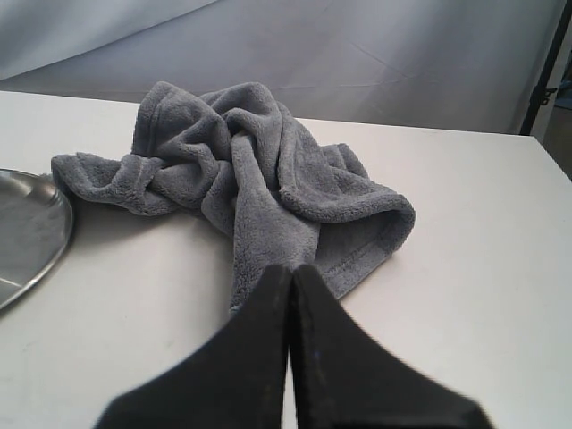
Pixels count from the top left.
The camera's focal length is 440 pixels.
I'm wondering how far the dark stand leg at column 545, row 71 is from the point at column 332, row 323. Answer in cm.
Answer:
83.6 centimeters
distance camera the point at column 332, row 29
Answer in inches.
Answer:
29.9 inches
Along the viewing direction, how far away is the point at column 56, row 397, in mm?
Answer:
229 millimeters
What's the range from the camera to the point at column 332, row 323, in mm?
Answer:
84 millimeters
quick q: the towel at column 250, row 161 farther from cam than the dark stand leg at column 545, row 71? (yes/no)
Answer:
no
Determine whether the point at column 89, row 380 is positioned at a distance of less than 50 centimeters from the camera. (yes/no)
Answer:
yes
